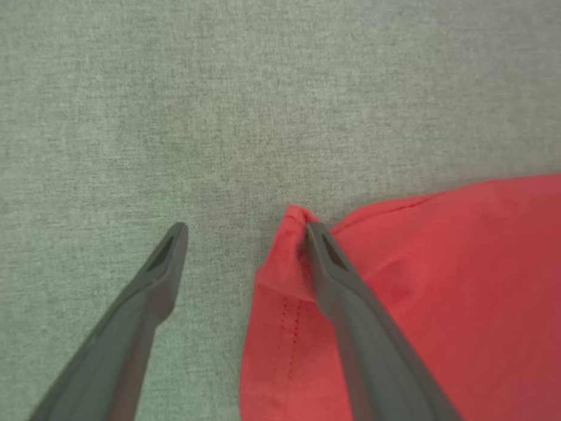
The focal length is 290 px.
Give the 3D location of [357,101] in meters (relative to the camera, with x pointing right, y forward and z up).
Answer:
(0.030, 0.121, 0.043)

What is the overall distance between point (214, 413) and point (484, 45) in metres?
0.19

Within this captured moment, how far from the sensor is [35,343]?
0.09 meters

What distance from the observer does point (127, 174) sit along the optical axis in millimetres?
102

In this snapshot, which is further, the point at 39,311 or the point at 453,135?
the point at 453,135

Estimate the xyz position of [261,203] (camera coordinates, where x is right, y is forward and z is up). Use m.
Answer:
(-0.007, 0.112, 0.003)

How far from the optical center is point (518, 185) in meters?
0.13

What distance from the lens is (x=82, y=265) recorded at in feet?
0.32

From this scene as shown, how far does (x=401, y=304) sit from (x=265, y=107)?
0.305ft

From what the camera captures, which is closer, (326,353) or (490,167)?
(326,353)

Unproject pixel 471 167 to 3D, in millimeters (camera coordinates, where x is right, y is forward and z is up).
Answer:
(79, 130, 18)

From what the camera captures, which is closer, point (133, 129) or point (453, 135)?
point (133, 129)

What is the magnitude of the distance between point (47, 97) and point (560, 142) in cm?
21.6

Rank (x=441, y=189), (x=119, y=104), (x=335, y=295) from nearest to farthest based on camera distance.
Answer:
(x=335, y=295), (x=119, y=104), (x=441, y=189)

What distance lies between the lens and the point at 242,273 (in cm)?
10.9

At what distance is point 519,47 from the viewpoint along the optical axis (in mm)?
140

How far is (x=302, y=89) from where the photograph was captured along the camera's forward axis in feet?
0.39

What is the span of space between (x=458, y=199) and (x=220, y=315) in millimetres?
106

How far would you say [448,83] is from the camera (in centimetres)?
13.1

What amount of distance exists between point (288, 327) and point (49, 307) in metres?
0.09

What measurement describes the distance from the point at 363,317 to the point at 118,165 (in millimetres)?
96

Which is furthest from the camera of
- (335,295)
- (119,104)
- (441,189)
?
(441,189)

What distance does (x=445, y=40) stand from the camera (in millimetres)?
132
